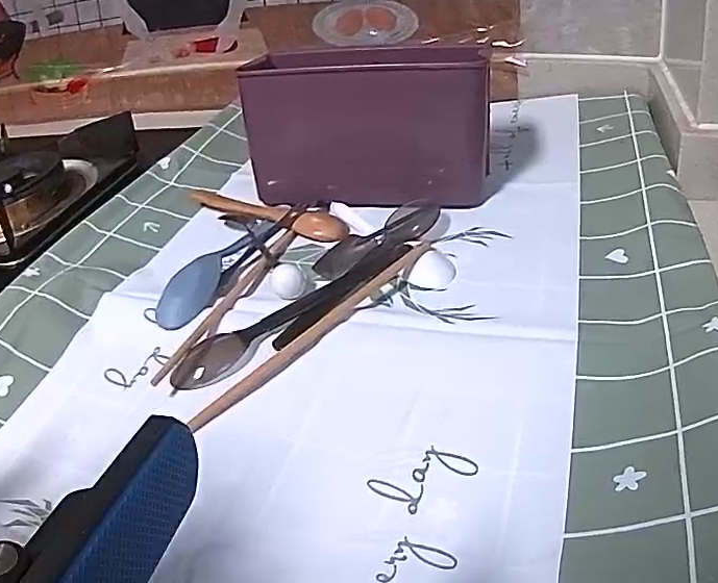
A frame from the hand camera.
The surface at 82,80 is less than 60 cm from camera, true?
No.
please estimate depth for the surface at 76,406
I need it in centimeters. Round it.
34
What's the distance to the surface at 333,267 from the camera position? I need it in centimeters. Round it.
42
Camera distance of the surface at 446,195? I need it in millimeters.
463
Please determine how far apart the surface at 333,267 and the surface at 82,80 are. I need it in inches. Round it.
23
